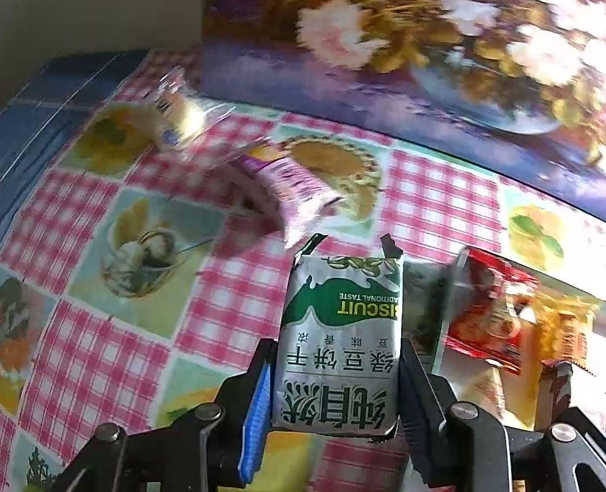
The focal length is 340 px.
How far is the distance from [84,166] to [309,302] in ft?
1.118

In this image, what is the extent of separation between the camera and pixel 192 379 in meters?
0.218

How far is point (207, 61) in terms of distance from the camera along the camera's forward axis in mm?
337

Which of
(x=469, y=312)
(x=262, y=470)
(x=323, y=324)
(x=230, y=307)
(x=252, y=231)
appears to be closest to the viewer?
(x=323, y=324)

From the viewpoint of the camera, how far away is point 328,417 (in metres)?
0.095

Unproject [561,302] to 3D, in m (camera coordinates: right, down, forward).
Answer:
(0.200, 0.042, 0.206)

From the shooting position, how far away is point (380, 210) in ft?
0.963

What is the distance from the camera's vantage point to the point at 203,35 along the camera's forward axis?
0.316m

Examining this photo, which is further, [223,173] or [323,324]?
[223,173]

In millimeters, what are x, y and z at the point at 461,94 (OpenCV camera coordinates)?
(152, -152, 286)

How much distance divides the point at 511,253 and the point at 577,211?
14.8 cm

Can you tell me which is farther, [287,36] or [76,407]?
[287,36]

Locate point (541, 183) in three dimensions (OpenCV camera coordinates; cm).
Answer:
(26.7, -7.5, 31.3)

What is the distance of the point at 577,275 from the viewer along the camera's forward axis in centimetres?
26.6

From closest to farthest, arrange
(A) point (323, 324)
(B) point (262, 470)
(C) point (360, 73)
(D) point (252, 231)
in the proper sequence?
(A) point (323, 324), (B) point (262, 470), (D) point (252, 231), (C) point (360, 73)

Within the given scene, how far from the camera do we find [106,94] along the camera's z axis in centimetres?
38.6

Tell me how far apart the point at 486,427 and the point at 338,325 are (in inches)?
2.23

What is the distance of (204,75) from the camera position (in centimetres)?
35.0

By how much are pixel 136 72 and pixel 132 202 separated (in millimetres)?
259

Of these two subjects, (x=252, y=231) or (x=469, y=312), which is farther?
(x=252, y=231)

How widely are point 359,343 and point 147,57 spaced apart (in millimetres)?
529

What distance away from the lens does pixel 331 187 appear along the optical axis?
0.304 metres

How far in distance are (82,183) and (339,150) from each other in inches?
10.80
